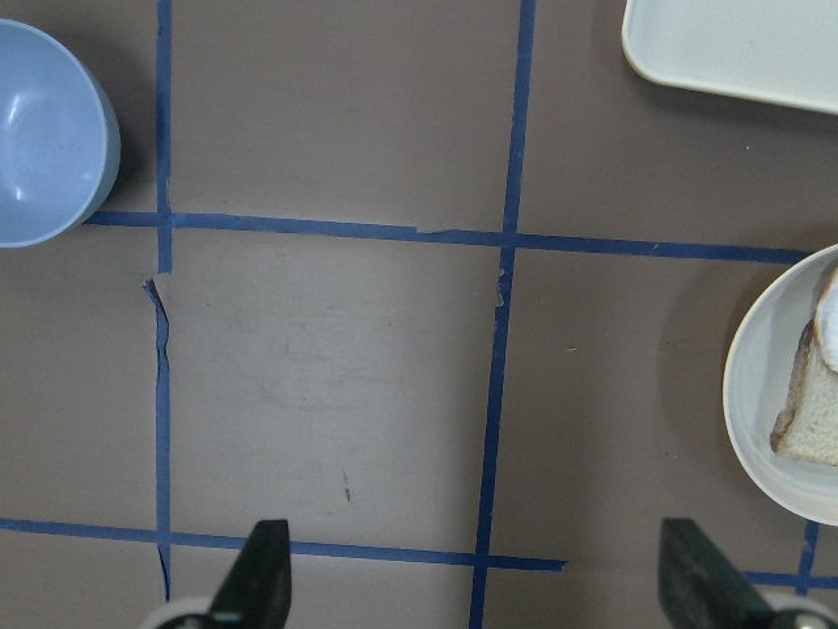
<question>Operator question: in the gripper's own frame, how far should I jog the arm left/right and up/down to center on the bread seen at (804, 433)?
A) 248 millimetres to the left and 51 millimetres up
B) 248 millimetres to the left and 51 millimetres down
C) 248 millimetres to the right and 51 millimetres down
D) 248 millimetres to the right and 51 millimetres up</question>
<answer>C) 248 millimetres to the right and 51 millimetres down</answer>
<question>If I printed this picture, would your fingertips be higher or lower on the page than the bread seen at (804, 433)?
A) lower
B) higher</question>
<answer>A) lower</answer>
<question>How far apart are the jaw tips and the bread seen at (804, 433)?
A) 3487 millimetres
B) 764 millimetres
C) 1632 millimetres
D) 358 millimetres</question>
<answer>D) 358 millimetres</answer>
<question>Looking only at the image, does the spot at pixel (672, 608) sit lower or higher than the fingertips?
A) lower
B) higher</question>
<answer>A) lower</answer>
